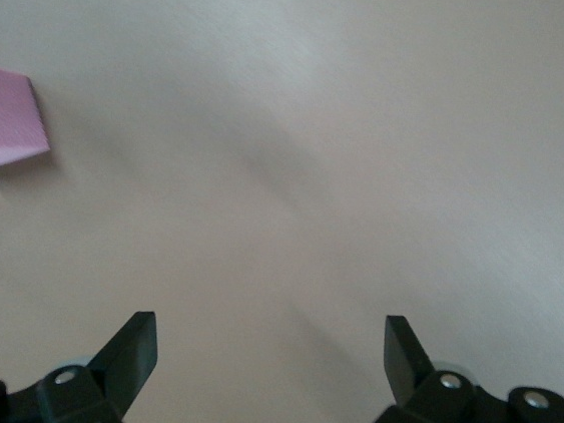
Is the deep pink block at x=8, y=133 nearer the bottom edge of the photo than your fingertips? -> no
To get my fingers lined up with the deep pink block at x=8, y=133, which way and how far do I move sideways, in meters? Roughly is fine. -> 0.19 meters to the left
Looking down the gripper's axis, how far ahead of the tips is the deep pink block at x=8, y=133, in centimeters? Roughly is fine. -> ~11 centimeters
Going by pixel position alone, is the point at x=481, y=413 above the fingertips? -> no
